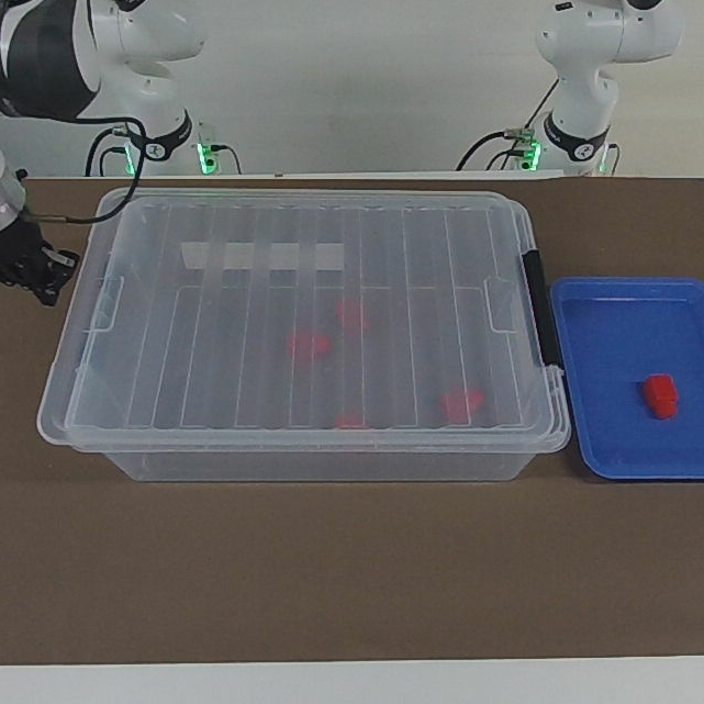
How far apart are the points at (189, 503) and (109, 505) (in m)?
0.104
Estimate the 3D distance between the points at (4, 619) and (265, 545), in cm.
31.5
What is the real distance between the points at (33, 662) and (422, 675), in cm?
44.7
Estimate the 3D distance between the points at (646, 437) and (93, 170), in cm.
119.9
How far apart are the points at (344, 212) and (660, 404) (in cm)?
52.6
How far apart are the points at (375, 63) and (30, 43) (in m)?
1.296
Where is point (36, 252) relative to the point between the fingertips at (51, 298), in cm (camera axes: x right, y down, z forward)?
3.6, -4.7, -10.8
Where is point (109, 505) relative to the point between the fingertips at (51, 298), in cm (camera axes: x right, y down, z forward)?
4.5, 27.1, 6.6
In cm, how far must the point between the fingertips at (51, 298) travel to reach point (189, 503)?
31.6
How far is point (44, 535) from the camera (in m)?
0.861
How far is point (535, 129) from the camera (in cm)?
139.9
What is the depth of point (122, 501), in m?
0.887
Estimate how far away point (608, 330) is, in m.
1.056
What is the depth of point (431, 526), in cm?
87.8
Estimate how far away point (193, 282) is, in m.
0.876
